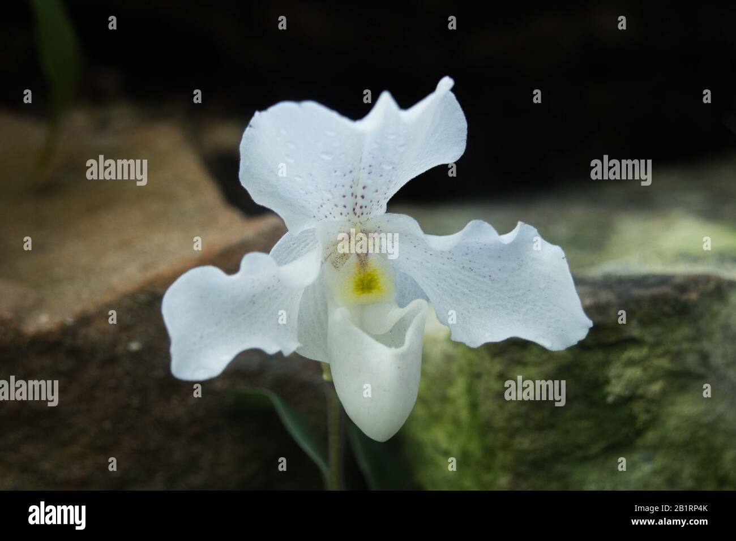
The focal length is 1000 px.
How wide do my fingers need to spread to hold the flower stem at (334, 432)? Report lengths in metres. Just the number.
0.004

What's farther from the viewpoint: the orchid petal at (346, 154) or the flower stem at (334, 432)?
flower stem

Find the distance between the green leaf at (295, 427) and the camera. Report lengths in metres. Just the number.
0.281

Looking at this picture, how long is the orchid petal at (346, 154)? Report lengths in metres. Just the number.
0.052

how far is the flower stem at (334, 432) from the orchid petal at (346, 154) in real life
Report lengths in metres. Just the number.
0.079

